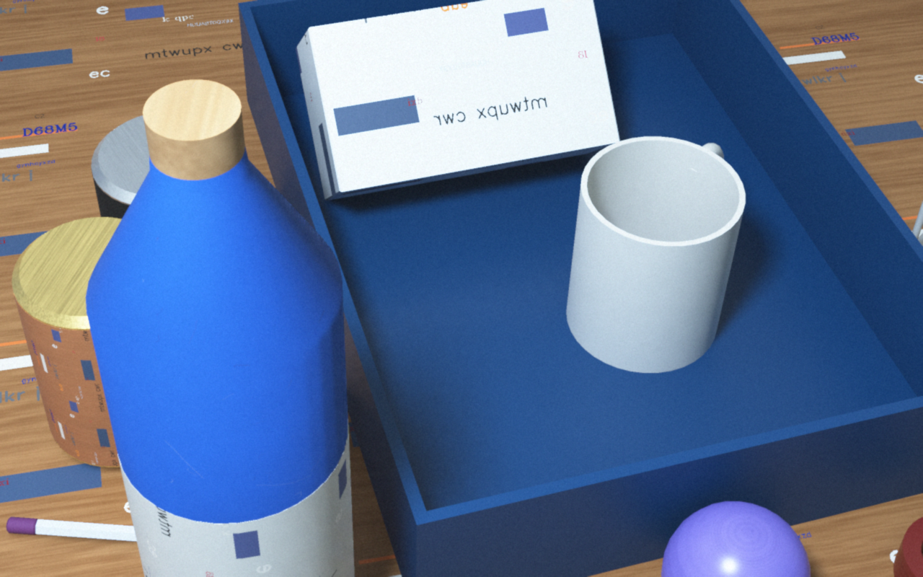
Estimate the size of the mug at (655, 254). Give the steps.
Physical size ~ 12.6 cm
Opposite edges: (642, 372), (669, 138)
Size in pixels = sqrt((669 - 642)**2 + (372 - 138)**2) = 236 px
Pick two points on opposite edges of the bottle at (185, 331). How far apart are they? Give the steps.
Physical size ~ 8.5 cm
Opposite edges: (91, 335), (343, 325)
Size in pixels = sqrt((343 - 91)**2 + (335 - 325)**2) = 252 px
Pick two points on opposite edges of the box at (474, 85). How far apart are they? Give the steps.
Physical size ~ 17.4 cm
Opposite edges: (309, 115), (604, 62)
Size in pixels = sqrt((604 - 309)**2 + (115 - 62)**2) = 300 px
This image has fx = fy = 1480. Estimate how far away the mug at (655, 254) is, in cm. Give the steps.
Distance = focal length * physical size / size in pixels = 1480 * 12.6 / 236 = 79.0 cm
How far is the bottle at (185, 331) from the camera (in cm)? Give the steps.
Distance = focal length * physical size / size in pixels = 1480 * 8.5 / 252 = 49.9 cm
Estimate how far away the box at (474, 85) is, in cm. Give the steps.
Distance = focal length * physical size / size in pixels = 1480 * 17.4 / 300 = 85.8 cm
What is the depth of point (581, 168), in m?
0.912
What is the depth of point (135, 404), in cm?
50.0
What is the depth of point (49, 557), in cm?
70.7
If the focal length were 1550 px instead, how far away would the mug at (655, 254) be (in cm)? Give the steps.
Distance = focal length * physical size / size in pixels = 1550 * 12.6 / 236 = 82.8 cm
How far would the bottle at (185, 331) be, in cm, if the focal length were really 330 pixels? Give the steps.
Distance = focal length * physical size / size in pixels = 330 * 8.5 / 252 = 11.1 cm
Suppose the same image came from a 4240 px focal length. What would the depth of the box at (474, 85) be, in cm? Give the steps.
Distance = focal length * physical size / size in pixels = 4240 * 17.4 / 300 = 245.9 cm
